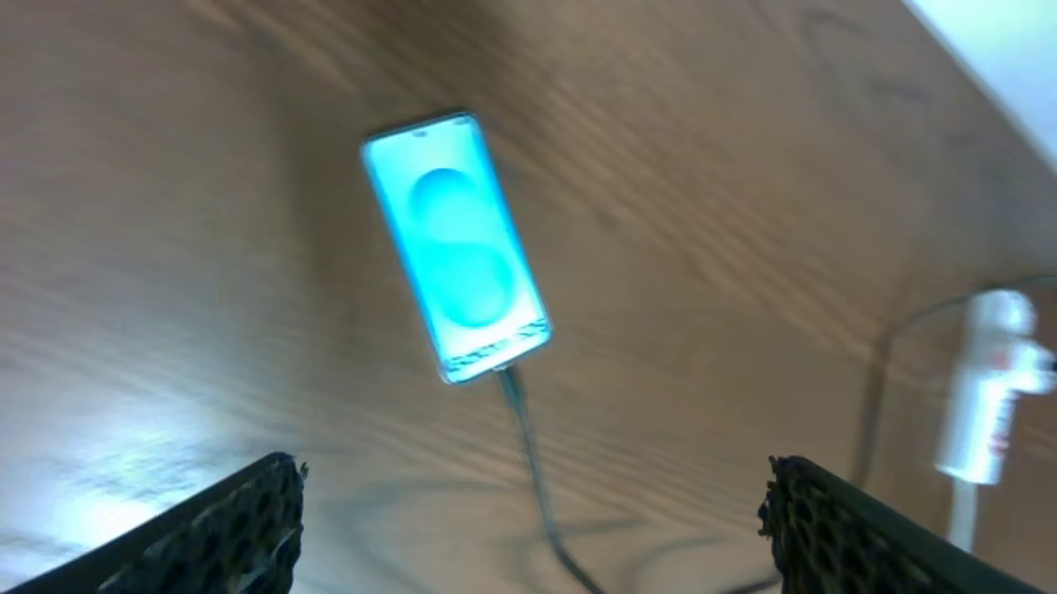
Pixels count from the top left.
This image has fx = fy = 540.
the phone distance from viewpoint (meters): 0.300
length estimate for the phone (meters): 0.147
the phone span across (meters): 0.069
